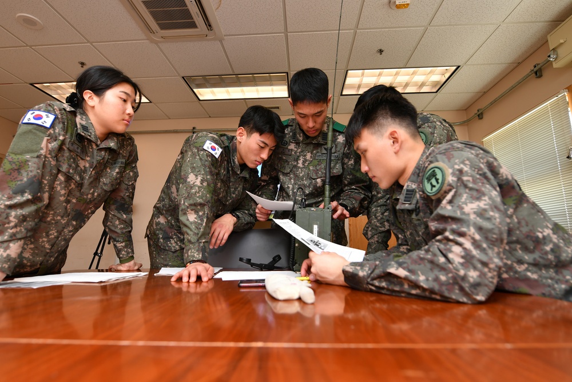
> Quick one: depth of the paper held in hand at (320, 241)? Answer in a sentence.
The camera sees the paper held in hand at (320, 241) at a depth of 0.96 m.
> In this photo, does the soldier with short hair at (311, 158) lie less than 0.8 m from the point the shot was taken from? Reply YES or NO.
NO
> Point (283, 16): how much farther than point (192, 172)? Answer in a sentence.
Taking point (192, 172) as the reference, point (283, 16) is farther away by 0.96 m.
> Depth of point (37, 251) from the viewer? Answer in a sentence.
Looking through the camera, point (37, 251) is about 1.20 m away.
